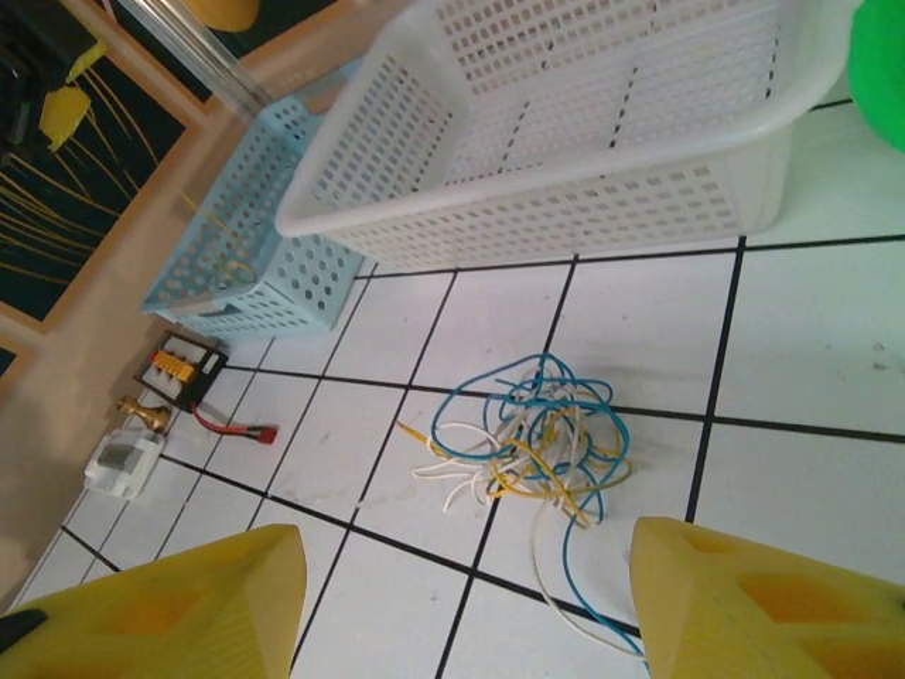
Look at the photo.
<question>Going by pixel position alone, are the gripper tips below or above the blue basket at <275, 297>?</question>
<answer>Below.</answer>
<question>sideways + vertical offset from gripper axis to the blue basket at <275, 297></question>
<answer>Left by 14.3 centimeters, then down by 9.0 centimeters.</answer>
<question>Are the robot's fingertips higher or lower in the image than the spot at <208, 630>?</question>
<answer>Higher.</answer>
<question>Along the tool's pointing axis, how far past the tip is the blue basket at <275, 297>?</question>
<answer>About 34.1 centimeters.</answer>
